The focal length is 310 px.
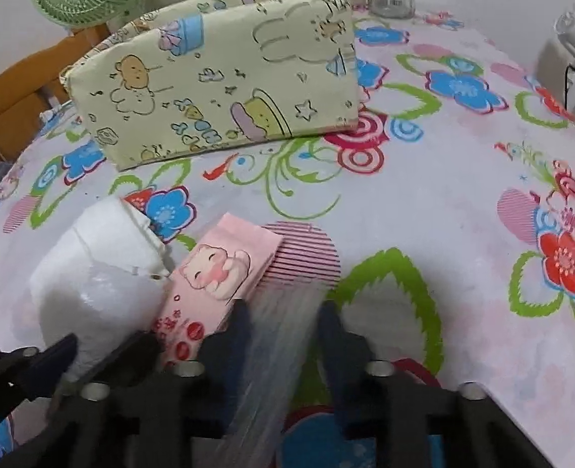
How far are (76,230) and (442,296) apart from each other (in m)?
0.200

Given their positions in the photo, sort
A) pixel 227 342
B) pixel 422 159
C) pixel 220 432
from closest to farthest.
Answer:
pixel 220 432
pixel 227 342
pixel 422 159

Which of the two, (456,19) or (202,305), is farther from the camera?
(456,19)

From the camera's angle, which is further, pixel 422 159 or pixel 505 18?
pixel 505 18

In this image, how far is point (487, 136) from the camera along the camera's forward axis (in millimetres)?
184

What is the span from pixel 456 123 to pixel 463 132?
0.011 m

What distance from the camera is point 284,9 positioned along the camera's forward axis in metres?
0.134

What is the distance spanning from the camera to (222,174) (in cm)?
19.7

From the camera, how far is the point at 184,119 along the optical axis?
7.46 inches

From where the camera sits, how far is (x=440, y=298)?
0.411 ft

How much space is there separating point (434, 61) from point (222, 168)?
254 millimetres

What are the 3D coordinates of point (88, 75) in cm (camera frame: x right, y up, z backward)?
(-12.7, 10.1, -14.9)

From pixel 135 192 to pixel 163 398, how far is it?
18.0cm

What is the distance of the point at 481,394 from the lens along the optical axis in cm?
6.2

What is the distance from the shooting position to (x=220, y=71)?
16.3 centimetres

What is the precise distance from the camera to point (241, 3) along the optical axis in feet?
0.782

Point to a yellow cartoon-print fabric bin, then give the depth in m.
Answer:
(215,83), 0.169 m

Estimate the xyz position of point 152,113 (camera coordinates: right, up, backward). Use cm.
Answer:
(-9.0, 8.1, -18.3)
